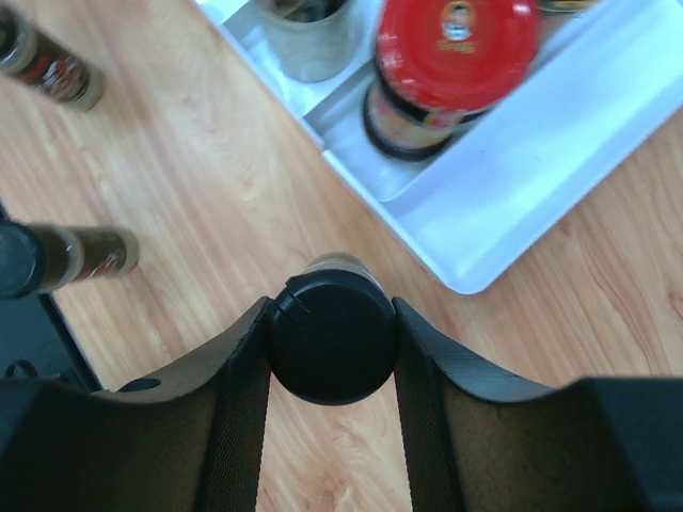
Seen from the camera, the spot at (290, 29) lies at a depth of 221 mm.
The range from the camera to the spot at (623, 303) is 311 mm.
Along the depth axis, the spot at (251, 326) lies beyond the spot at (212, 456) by 41 mm.
